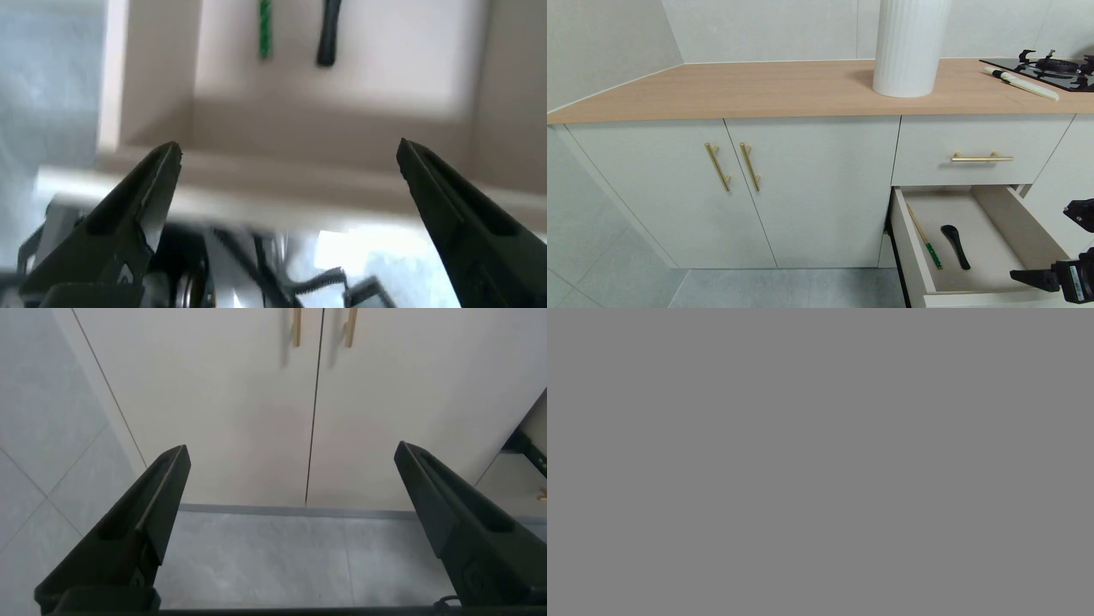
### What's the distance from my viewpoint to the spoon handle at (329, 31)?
0.338 metres.

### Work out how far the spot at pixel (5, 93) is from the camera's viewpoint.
0.894 metres.

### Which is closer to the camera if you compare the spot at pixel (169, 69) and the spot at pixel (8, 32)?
The spot at pixel (169, 69).

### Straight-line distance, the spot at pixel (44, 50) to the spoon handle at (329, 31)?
0.939 metres.

